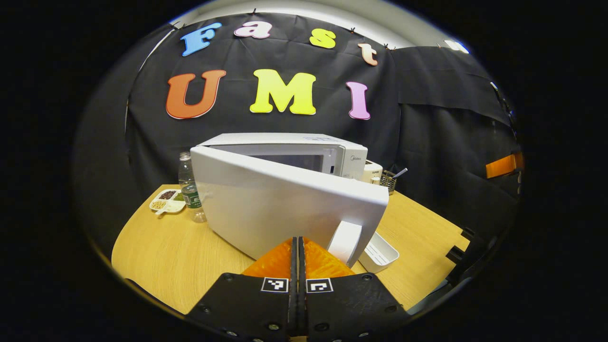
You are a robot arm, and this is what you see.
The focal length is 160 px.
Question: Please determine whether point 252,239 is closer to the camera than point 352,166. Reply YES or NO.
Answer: YES

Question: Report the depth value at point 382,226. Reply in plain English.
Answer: Looks like 395 millimetres.

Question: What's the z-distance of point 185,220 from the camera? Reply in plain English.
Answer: The depth is 324 millimetres.

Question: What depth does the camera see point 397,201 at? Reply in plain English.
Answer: About 548 millimetres.

